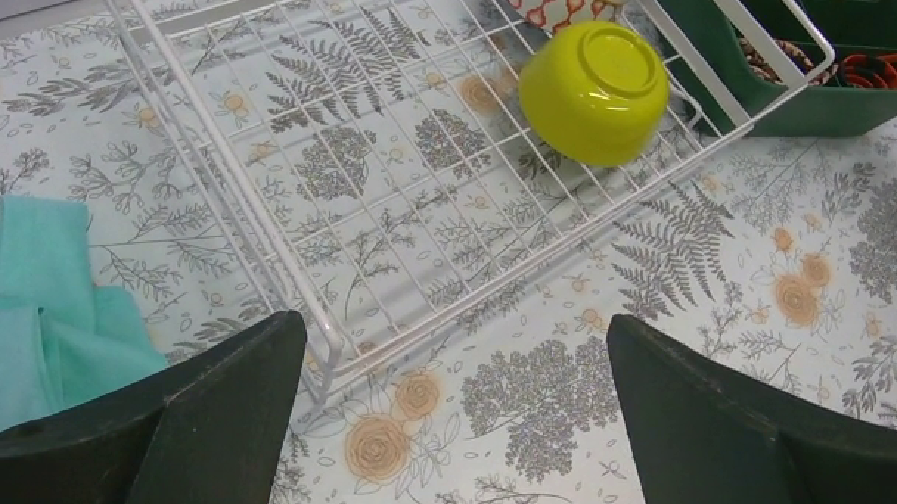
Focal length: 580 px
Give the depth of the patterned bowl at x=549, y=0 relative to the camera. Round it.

Estimated at 44 cm.

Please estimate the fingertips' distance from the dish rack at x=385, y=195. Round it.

Close to 28 cm.

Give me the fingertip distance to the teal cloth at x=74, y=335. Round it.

About 24 cm from the teal cloth.

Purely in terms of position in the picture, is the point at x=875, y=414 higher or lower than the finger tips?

The point at x=875, y=414 is lower in the picture.

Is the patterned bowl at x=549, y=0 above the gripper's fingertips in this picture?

Yes.

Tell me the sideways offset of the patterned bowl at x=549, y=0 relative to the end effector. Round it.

Around 7 cm right.

